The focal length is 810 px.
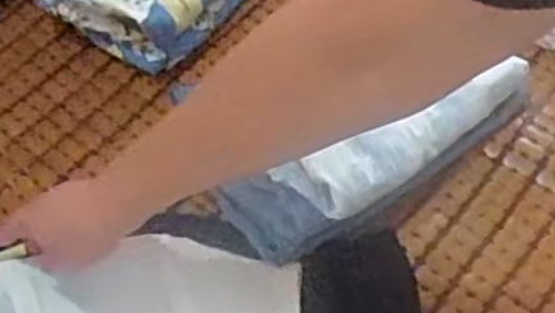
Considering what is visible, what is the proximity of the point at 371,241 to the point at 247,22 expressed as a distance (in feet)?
0.900

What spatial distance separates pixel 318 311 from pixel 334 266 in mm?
41

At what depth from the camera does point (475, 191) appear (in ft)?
2.381

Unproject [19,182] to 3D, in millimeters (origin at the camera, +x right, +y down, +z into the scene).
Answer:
(-230, 23, 740)

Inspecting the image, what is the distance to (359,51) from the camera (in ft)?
1.226

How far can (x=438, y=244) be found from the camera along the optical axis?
698mm

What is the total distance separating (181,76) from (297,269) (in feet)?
0.762

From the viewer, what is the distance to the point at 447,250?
0.694 m

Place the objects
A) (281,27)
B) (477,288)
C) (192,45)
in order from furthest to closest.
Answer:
(192,45) > (477,288) > (281,27)

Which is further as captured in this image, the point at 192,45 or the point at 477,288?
the point at 192,45

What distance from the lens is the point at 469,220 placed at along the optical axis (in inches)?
27.98

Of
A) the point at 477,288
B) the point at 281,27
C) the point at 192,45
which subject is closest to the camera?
the point at 281,27

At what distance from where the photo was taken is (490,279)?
0.682 m

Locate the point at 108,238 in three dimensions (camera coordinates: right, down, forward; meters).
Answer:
(-0.113, 0.054, 0.554)

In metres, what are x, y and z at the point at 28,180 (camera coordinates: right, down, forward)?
(-0.223, 0.020, 0.741)

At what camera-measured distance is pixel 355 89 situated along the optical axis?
1.326 feet

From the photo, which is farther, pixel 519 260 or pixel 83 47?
pixel 83 47

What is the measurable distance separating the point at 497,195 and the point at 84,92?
0.402 m

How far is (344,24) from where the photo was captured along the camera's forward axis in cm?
37.4

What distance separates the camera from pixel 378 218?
2.312 feet

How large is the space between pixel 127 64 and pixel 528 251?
0.417 metres

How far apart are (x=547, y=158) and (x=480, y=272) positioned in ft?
0.423
